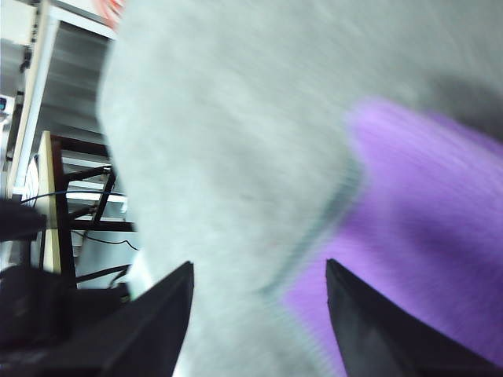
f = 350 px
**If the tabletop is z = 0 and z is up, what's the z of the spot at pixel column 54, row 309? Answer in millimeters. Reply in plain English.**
Its height is 81 mm.

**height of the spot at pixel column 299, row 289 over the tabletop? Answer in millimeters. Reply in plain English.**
Its height is 15 mm.

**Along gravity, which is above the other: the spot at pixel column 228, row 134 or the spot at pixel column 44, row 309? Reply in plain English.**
The spot at pixel column 44, row 309 is higher.

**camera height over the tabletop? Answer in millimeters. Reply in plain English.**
The camera is at 144 mm.

